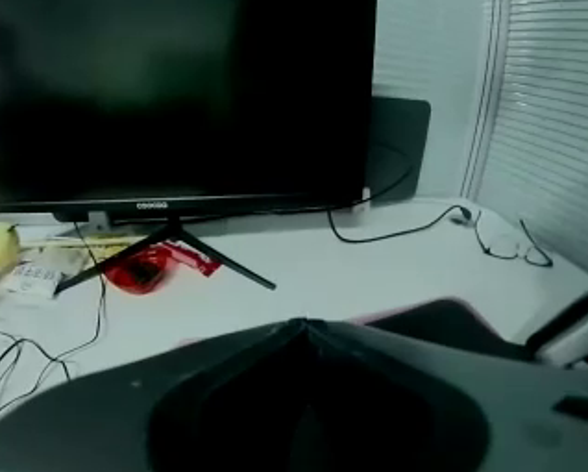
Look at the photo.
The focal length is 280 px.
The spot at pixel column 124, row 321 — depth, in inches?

13.3 in.

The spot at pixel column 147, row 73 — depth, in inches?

11.3 in.

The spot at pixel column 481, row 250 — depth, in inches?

19.5 in.

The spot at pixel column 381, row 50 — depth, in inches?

19.9 in.

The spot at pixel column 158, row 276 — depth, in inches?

15.8 in.

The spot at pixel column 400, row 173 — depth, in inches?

23.7 in.

